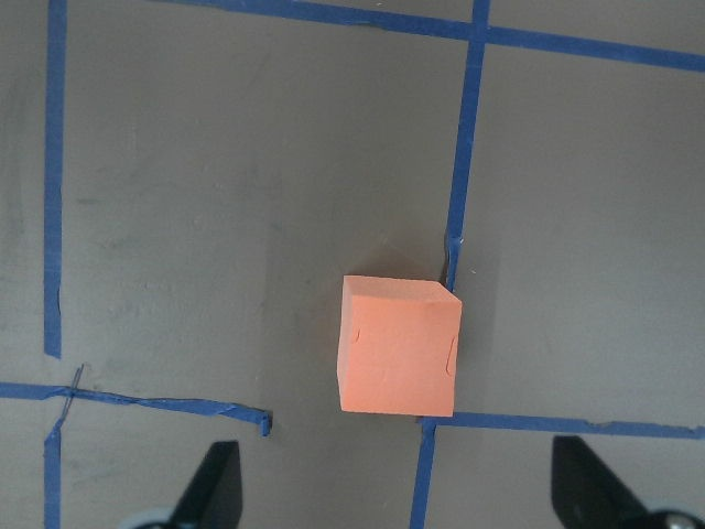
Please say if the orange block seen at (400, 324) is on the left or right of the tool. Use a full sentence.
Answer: Horizontally, the orange block seen at (400, 324) is offset from the gripper to the right.
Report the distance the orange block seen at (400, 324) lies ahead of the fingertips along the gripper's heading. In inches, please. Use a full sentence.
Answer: Measured along the approach axis, the fingertips are short of the orange block seen at (400, 324) by 4.1 in.
